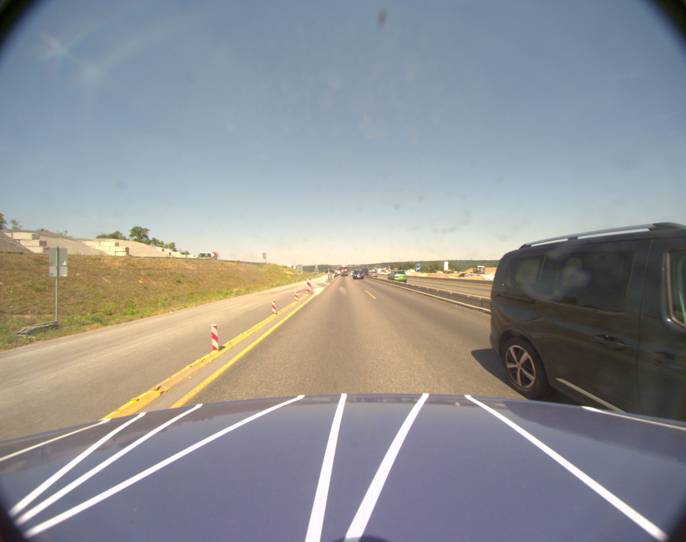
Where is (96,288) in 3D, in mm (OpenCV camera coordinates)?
(-12778, 733, 12414)

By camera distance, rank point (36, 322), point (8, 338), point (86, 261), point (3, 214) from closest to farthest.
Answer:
point (8, 338) < point (36, 322) < point (86, 261) < point (3, 214)

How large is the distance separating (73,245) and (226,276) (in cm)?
1762

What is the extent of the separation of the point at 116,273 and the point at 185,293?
395 cm

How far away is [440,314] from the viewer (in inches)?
348

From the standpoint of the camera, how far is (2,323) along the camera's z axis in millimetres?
8076

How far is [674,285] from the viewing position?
96.3 inches

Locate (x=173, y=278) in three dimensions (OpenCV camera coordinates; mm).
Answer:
(-13295, 350, 18726)

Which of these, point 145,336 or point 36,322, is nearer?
point 145,336

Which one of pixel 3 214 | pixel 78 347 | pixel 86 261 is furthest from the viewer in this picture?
pixel 3 214

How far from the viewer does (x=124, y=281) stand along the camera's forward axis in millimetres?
14579

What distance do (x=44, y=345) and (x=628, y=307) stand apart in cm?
1237

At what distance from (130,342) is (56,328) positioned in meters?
5.13

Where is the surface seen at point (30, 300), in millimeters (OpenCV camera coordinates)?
(-12350, 1060, 9479)

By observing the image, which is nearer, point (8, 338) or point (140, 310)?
point (8, 338)

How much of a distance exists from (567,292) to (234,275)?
30.9 m

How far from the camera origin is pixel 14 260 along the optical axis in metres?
10.9

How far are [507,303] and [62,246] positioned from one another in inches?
1554

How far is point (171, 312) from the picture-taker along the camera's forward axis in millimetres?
11540

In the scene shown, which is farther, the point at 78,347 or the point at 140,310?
the point at 140,310

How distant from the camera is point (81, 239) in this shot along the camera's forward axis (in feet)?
104

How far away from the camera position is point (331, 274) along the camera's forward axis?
152 ft

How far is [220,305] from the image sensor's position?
1360cm
